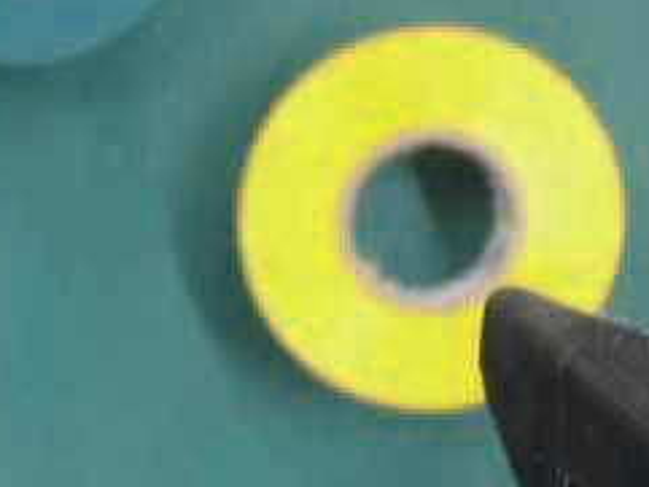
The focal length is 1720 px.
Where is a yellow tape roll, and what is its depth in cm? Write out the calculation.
Pixel: (413, 87)
Edge pixels: (275, 334), (576, 90)
Size in the image = √((576 − 275)² + (334 − 90)²) = 387 px
Actual size ≈ 7.5 cm
Distance = focal length × actual size ÷ size in the image = 1720 × 7.5 ÷ 387 = 33.3 cm
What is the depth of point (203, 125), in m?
0.35
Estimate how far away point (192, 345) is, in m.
0.35
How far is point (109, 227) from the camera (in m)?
0.35
